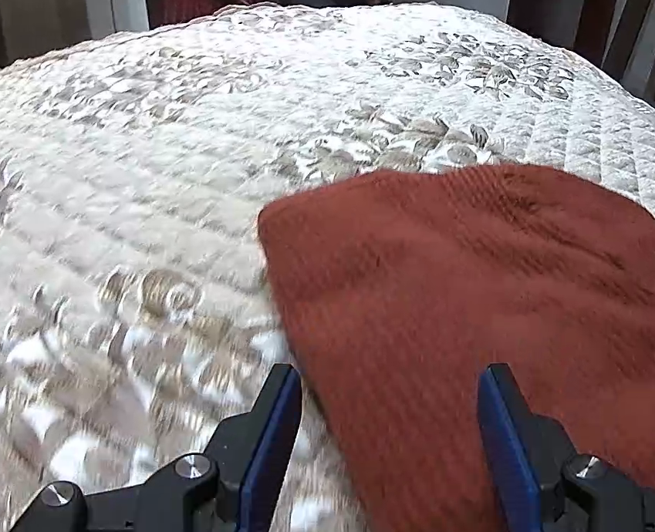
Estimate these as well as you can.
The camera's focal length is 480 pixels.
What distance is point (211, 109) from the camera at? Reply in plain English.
Somewhere near 35.6 centimetres.
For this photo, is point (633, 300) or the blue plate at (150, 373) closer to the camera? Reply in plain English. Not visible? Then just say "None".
None
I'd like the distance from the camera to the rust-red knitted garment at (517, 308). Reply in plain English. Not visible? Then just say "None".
About 15.6 centimetres.
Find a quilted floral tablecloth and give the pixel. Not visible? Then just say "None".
(85, 200)
